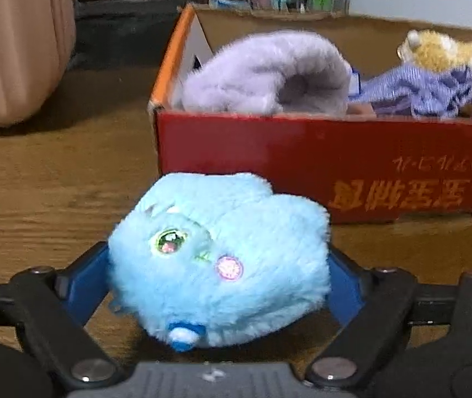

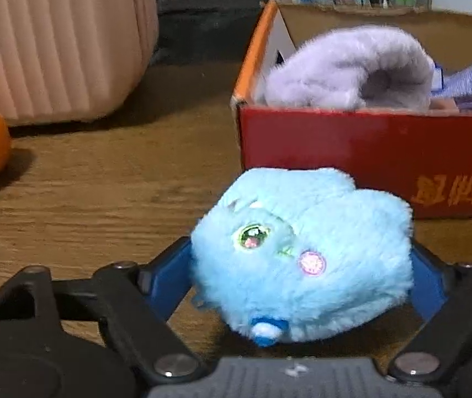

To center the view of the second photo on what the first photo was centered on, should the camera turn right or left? Right
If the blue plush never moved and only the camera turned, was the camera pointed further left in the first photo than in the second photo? No
